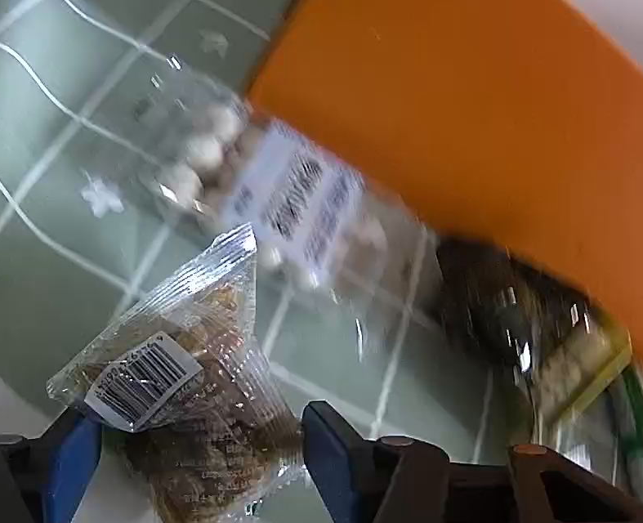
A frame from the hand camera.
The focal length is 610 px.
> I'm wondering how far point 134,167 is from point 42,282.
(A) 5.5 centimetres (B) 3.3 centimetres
A
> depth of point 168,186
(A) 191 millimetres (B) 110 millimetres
A
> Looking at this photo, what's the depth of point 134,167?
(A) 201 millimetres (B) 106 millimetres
A
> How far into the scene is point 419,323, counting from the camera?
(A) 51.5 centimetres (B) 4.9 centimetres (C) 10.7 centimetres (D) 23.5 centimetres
D
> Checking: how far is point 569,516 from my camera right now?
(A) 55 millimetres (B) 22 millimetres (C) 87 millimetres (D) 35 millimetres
C
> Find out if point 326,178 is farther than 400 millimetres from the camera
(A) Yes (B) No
B
